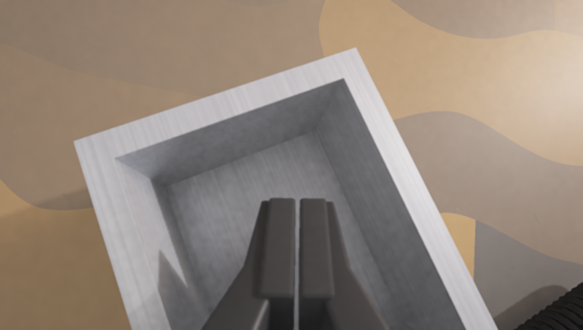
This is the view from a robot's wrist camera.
Is the spot at column 50, row 25 less than 12 in from the gripper's fingertips? Answer yes or no.
yes

Give the lateral move that would center the gripper on the spot at column 242, row 181. [inches] A rough figure will do. Use signs: + is right.
-1

Left of the end effector or right of it, where's the bin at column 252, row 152?
left

The gripper tips — how far from the spot at column 576, row 14? [inches] A rough figure will do.
8

How far forward of the tool tip is the bin, along the tool axis? [inches] A rough figure will do.
2

